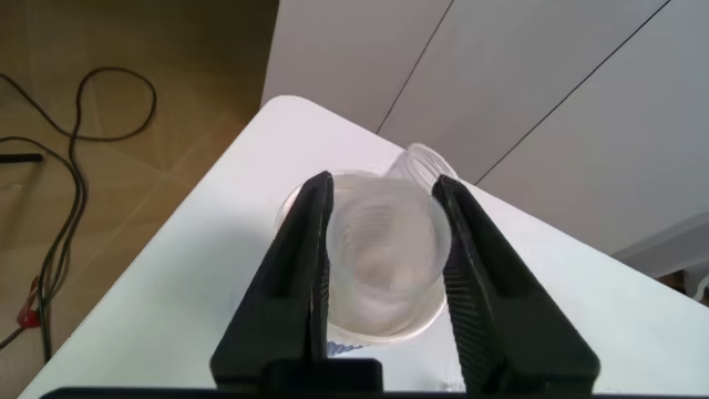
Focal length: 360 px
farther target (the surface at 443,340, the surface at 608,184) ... the surface at 608,184
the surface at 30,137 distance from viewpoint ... 98 centimetres
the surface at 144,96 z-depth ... 118 centimetres
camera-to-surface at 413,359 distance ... 22 centimetres
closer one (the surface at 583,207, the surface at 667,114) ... the surface at 667,114
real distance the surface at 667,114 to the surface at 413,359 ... 91 centimetres
